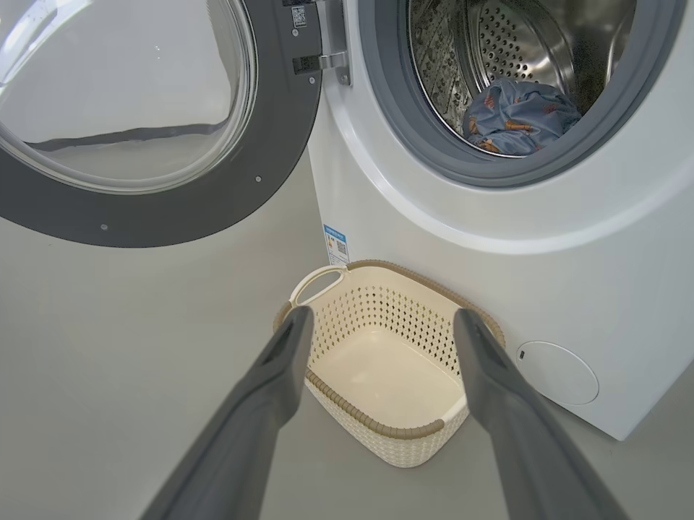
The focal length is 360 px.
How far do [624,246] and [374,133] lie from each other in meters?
0.337

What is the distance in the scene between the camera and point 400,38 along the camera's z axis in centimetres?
45.0

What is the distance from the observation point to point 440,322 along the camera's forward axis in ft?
1.669

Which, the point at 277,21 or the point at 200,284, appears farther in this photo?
the point at 200,284

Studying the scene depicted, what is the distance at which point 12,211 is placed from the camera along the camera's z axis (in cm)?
40.1

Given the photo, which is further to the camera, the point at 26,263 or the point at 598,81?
the point at 26,263

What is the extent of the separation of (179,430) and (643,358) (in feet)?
1.852

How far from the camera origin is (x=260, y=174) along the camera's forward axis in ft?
1.602

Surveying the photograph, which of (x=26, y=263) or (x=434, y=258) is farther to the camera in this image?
(x=26, y=263)

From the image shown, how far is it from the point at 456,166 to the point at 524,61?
32.0 cm

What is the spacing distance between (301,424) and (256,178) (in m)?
0.339

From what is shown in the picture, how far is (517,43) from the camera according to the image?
22.30 inches

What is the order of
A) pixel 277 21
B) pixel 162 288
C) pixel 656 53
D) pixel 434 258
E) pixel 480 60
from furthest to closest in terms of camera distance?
pixel 162 288 → pixel 480 60 → pixel 434 258 → pixel 277 21 → pixel 656 53

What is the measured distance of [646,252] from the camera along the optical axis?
281 mm

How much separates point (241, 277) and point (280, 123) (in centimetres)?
40.9

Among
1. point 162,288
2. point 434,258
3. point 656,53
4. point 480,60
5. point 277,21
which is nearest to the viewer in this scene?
point 656,53

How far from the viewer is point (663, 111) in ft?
0.813

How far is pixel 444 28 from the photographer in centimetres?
56.7

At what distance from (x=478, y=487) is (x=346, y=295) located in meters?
0.310

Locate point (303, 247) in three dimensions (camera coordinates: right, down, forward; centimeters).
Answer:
(-10.3, -3.0, 85.7)

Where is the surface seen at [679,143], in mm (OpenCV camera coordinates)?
(254, -90, 247)

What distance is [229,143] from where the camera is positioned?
1.464ft

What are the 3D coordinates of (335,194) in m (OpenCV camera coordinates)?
(-0.020, -0.112, 0.610)
